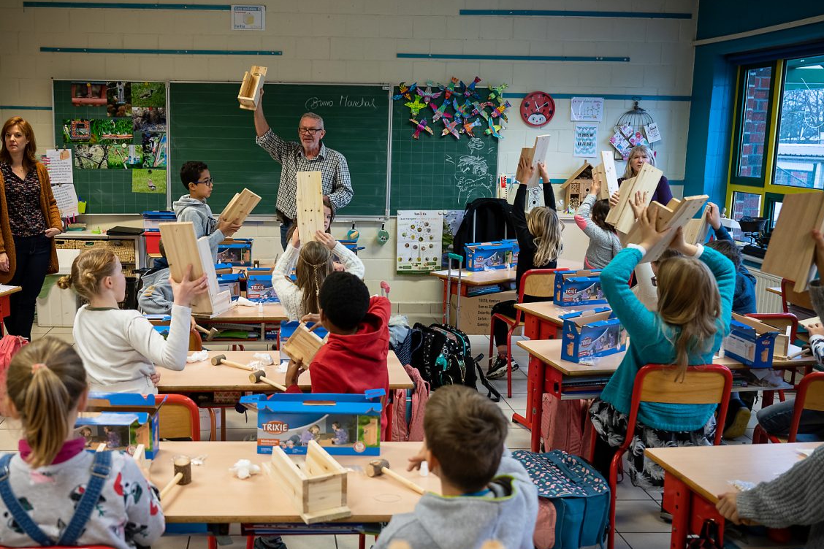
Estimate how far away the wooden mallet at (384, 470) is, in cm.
229.7
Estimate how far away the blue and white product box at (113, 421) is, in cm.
234.4
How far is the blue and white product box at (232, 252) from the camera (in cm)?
564.5
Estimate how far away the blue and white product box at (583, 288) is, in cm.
475.8
